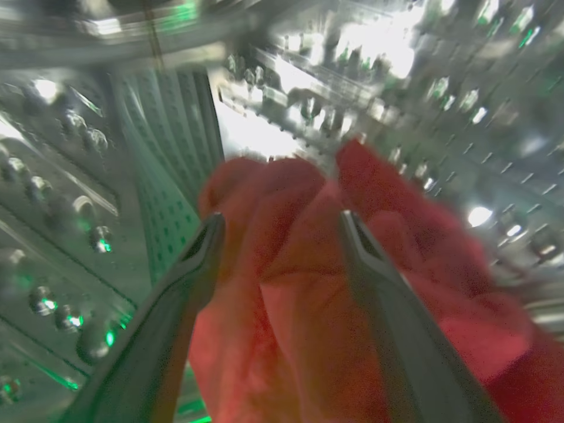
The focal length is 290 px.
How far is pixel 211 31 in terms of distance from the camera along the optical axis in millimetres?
236

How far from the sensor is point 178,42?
0.756 ft

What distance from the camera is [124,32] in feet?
0.718

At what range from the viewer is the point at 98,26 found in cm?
21.2
